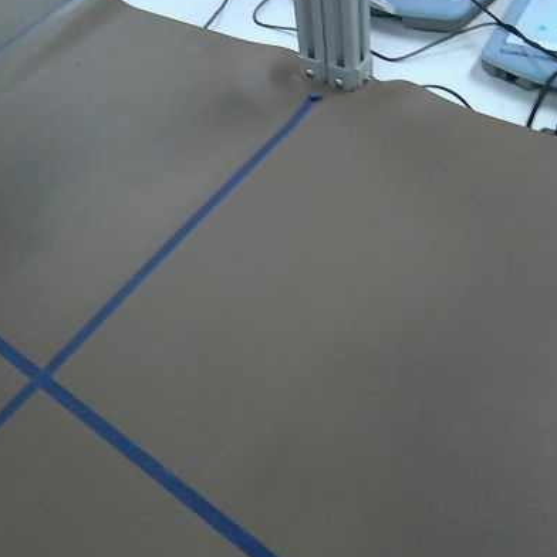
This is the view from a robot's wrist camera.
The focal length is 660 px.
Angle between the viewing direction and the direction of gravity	38°
